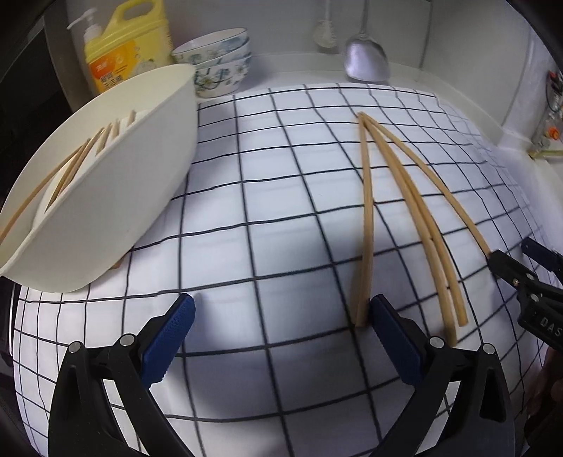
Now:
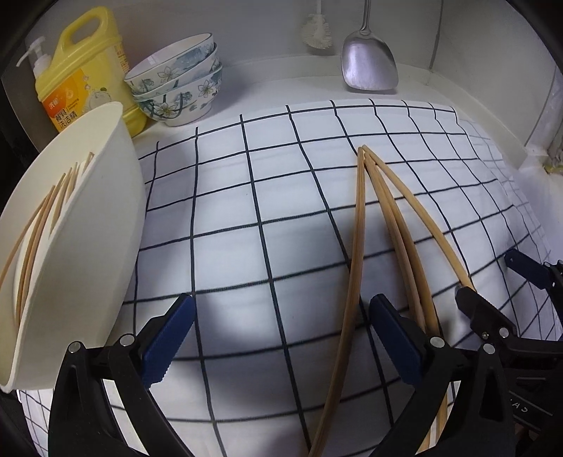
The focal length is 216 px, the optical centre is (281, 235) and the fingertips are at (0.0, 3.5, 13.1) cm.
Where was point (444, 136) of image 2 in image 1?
[426, 113]
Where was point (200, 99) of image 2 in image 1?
[234, 76]
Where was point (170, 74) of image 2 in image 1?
[216, 53]
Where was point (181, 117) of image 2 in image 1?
[216, 90]
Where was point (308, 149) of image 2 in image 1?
[321, 112]
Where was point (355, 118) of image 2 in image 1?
[355, 95]
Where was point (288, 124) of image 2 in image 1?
[305, 96]
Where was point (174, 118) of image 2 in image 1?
[212, 89]
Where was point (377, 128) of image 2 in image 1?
[372, 102]
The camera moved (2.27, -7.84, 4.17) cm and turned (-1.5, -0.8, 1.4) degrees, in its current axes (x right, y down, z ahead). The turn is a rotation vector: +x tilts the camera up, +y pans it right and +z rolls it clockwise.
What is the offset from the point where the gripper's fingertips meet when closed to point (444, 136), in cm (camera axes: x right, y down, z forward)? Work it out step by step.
In image 1: (426, 113)
Lens distortion: too large to triangulate
Estimated depth ~ 18.5 cm
Right of the camera ~ 19.6 cm
Down from the camera ~ -11.9 cm
Offset = (right, down, depth) - fingertips = (19.6, -11.9, 18.5) - (0.0, 3.5, 13.1) = (19.6, -15.4, 5.4) cm
Would closing now pinch that exact spot? no
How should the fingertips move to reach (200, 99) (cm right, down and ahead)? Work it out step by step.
In image 1: (234, 76)
Lens distortion: too large to triangulate
Estimated depth ~ 19.6 cm
Right of the camera ~ -9.2 cm
Down from the camera ~ -15.4 cm
Offset = (right, down, depth) - fingertips = (-9.2, -15.4, 19.6) - (0.0, 3.5, 13.1) = (-9.2, -18.9, 6.5) cm
Would closing now pinch that exact spot? no
